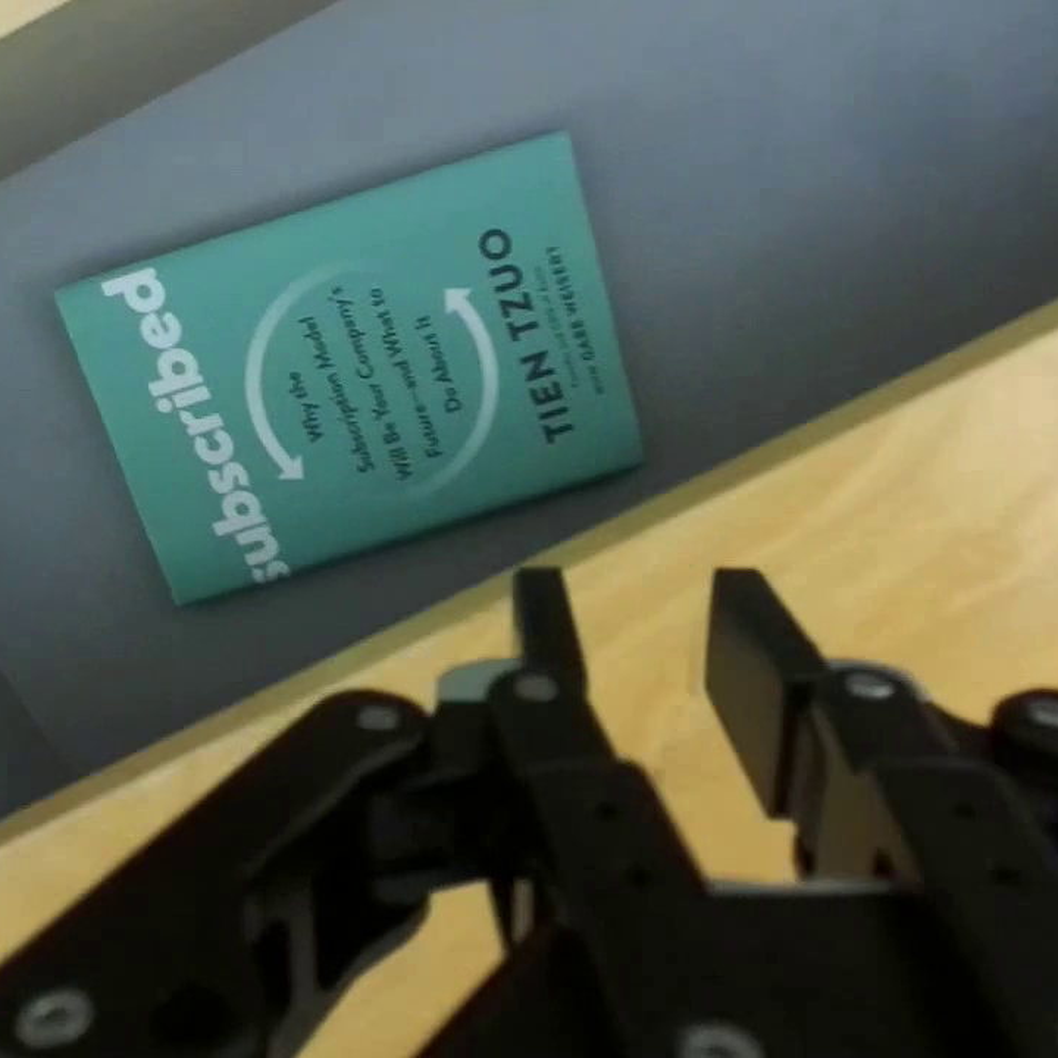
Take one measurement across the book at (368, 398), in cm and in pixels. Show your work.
True size ≈ 14.4 cm
Edges: (308, 209), (412, 537)
Apparent size = √((412 − 308)² + (537 − 209)²) = 344 px
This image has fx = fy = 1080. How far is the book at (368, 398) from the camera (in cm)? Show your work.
Depth = focal length × true size / apparent size = 1080 × 14.4 / 344 = 45.2 cm
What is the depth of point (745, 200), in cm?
45.7
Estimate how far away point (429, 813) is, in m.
0.12
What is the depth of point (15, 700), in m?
0.49
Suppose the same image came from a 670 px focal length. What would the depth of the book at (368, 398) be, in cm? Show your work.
Depth = focal length × true size / apparent size = 670 × 14.4 / 344 = 28.0 cm
